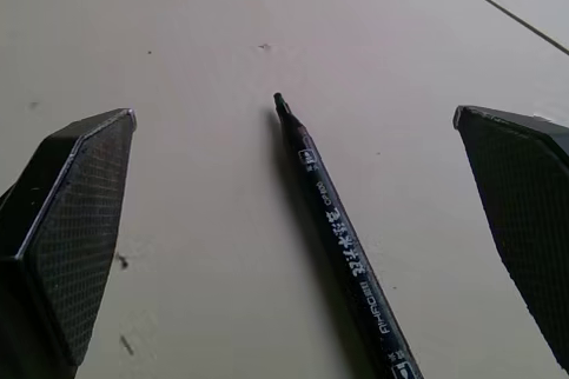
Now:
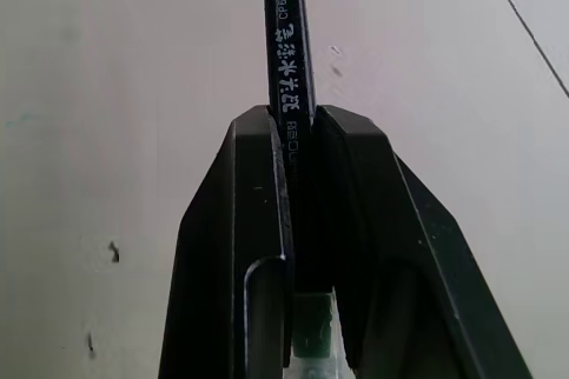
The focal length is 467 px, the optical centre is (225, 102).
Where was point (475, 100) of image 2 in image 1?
[385, 33]
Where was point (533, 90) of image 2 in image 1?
[431, 6]
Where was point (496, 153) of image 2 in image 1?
[418, 68]
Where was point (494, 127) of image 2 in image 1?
[409, 48]
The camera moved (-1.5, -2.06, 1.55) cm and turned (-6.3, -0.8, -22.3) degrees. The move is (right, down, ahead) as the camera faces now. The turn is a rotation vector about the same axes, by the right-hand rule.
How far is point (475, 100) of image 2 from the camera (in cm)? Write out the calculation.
Same point in image 1: (385, 33)
Lens distortion: small
Corrected for the turn = (385, 33) rotated by (6.3, 0.8, 22.3) degrees = (419, 50)
Parallax in x = 419 − 475 = -56 px
Pixels from centre = 419 − 225 = 194 px
Depth = (focal length × move right − pixels from centre × move ahead) / parallax = (467 × (-1.5) − 194 × 1.55) / (-56) = (-700.5 − 300.7) / (-56) = -1001.2 / (-56) = 17.9 cm
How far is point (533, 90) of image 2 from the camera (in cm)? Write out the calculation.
Same point in image 1: (431, 6)
Lens distortion: small
Corrected for the turn = (431, 6) rotated by (6.3, 0.8, 22.3) degrees = (474, 42)
Parallax in x = 474 − 533 = -59 px
Pixels from centre = 474 − 225 = 249 px
Depth = (focal length × move right − pixels from centre × move ahead) / parallax = (467 × (-1.5) − 249 × 1.55) / (-59) = (-700.5 − 385.95) / (-59) = -1086.45 / (-59) = 18.4 cm
